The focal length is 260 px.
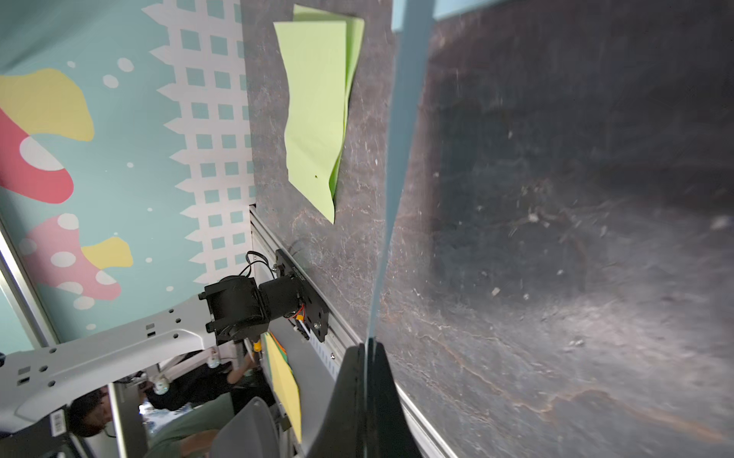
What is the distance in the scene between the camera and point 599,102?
0.121 metres

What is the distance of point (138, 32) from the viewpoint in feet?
1.498

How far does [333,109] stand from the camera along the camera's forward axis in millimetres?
292

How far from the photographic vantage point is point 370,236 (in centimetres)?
28.1

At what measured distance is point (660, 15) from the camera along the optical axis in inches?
4.06

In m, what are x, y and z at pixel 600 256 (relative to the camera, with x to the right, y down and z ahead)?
(0.122, 0.017, 0.131)

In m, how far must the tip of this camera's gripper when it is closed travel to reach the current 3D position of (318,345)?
0.394

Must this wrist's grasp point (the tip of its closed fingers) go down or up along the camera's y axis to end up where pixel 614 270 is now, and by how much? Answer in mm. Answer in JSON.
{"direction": "up", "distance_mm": 28}

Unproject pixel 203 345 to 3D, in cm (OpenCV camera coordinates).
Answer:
(-22.2, 16.4, 36.3)

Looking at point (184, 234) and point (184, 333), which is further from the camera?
point (184, 234)

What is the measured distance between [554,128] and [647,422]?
0.145 metres

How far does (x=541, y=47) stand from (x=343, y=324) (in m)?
0.347

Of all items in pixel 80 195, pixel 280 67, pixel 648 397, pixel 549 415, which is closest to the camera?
pixel 648 397

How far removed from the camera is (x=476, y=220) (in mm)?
180

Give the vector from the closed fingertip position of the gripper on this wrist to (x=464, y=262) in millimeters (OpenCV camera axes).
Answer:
(78, -22, 99)

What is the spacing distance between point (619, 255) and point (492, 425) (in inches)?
6.03

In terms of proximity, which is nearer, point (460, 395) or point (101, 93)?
point (460, 395)

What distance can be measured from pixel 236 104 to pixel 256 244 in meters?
0.323

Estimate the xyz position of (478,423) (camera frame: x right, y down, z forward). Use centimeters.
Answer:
(9.6, 15.3, 20.8)

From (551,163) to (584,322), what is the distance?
0.273ft

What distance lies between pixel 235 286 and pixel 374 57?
34.2cm

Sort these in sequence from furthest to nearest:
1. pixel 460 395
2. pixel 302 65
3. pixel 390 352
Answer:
1. pixel 302 65
2. pixel 390 352
3. pixel 460 395

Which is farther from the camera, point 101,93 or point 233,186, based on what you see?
point 233,186

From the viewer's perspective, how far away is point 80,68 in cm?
43.1

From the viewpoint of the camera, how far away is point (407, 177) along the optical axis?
225 millimetres

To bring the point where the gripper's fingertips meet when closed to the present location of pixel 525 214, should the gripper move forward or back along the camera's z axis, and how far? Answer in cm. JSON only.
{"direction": "forward", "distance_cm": 6.0}

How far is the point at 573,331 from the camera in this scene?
0.145m
